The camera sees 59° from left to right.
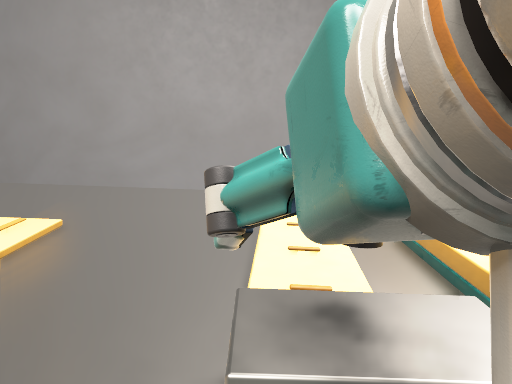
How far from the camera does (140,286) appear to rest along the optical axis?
0.345 meters

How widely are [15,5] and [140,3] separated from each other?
58.5cm

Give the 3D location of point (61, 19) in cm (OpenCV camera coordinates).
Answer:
(-91.3, -81.0, 214.1)

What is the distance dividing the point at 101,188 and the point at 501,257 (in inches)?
30.31

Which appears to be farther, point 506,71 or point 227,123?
point 227,123

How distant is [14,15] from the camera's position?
2.139m

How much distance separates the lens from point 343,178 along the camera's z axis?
9.4cm

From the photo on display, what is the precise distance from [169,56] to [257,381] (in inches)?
85.63

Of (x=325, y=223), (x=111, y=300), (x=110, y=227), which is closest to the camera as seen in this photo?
(x=325, y=223)

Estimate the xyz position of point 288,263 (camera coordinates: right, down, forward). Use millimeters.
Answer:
(27, 60, 380)

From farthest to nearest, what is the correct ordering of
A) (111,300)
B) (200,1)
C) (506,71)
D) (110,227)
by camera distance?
(200,1)
(110,227)
(111,300)
(506,71)

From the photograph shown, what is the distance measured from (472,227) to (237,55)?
218.3 cm

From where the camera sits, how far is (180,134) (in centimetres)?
222.3

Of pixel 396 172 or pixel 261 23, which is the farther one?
pixel 261 23

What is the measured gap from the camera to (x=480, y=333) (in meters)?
0.185

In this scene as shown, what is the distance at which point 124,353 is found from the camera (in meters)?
0.247

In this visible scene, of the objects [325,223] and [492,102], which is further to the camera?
[325,223]

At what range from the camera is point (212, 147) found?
7.322ft

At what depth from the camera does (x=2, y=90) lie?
2.193m

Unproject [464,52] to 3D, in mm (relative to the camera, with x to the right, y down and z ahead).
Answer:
(32, -22, 71)

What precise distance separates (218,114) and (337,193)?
215.2 cm

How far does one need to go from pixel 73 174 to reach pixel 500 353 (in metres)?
2.368

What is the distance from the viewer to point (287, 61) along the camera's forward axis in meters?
2.166
